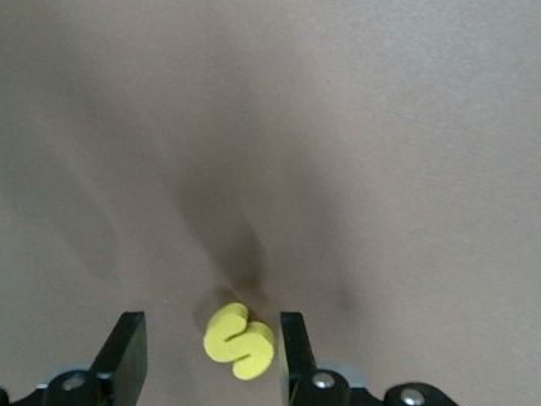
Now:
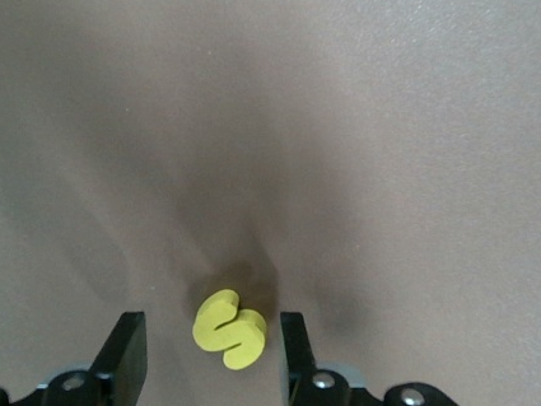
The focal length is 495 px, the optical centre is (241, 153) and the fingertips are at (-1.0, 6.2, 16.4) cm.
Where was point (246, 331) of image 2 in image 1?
[255, 343]
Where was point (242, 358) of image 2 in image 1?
[251, 368]
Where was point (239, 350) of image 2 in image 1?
[249, 361]
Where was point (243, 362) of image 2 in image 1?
[252, 372]
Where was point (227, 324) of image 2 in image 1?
[237, 336]
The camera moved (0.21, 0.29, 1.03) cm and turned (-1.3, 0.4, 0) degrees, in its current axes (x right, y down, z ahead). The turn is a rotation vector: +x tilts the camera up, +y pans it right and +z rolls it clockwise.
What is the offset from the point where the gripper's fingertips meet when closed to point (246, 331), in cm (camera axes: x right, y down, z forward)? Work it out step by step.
In image 1: (255, 343)
Lens distortion: small
Corrected for the turn = (255, 343) rotated by (1.3, -0.4, 0) degrees = (251, 330)
Disparity in x = 251 - 246 = 5 px, too small to triangulate
Estimated depth ≈ 15.9 cm
Right of the camera = (x - centre x) × depth / focal length = (246 - 241) × 15.9 / 495 = 0.2 cm
Down from the camera = (y - centre y) × depth / focal length = (331 - 153) × 15.9 / 495 = 5.7 cm
Offset = (right, down, depth) - fingertips = (0.2, 5.7, 15.9) - (-1.0, 6.2, 16.4) = (1.2, -0.5, -0.5) cm
Between the fingers? yes
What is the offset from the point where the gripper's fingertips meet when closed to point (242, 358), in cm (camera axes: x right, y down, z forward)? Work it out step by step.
In image 1: (251, 368)
Lens distortion: small
Corrected for the turn = (251, 368) rotated by (1.3, -0.4, 0) degrees = (247, 355)
Disparity in x = 247 - 242 = 5 px, too small to triangulate
Estimated depth ≈ 16.2 cm
Right of the camera = (x - centre x) × depth / focal length = (242 - 241) × 16.2 / 495 = 0.0 cm
Down from the camera = (y - centre y) × depth / focal length = (358 - 153) × 16.2 / 495 = 6.7 cm
Offset = (right, down, depth) - fingertips = (0.0, 6.7, 16.2) - (-1.0, 6.2, 16.4) = (1.0, 0.5, -0.2) cm
Between the fingers? yes
